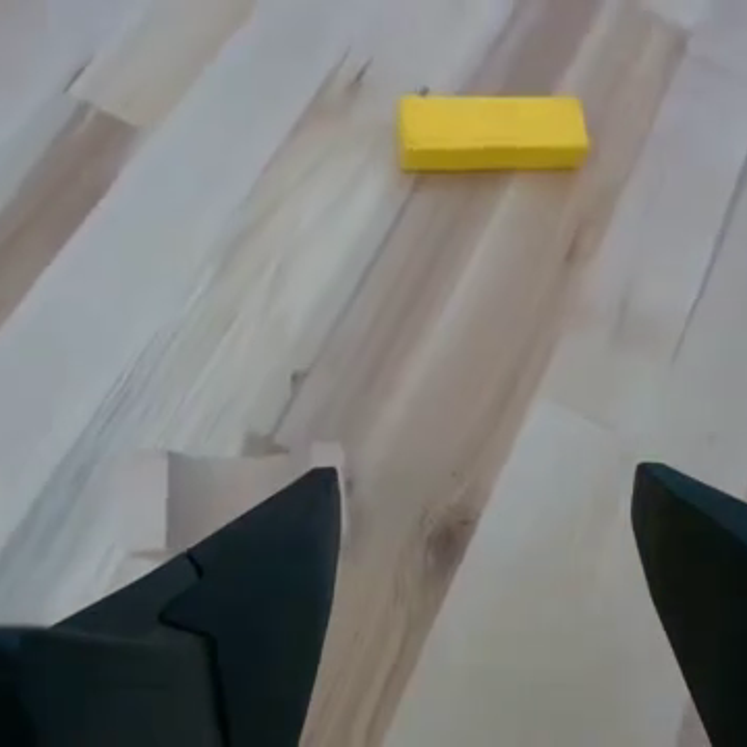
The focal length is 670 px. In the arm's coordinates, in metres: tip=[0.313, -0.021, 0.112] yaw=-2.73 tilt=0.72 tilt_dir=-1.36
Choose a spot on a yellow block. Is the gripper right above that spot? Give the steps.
Yellow block: at (492, 131)
Going straight down, the gripper lands at: (393, 564)
Gap right in the image ~ 0.033 m
Gap up in the image ~ 0.163 m
Image right, in the arm's axes = (cos(yaw), sin(yaw)) = (cos(-2.73), sin(-2.73)) = (-0.916, -0.400)
Image up, in the arm's axes = (-sin(yaw), cos(yaw)) = (0.400, -0.916)
Move = gap right * image right + gap up * image up = 0.033 * (-0.916, -0.400) + 0.163 * (0.400, -0.916) = (0.035, -0.163) m
New position = tip + move = (0.313, -0.021) + (0.035, -0.163) = (0.348, -0.184) m
Length of the move = sqrt(0.035**2 + (-0.163)**2) = 0.167 m
Lined up (within 0.02 m)? 0.167 >= 0.02, so no
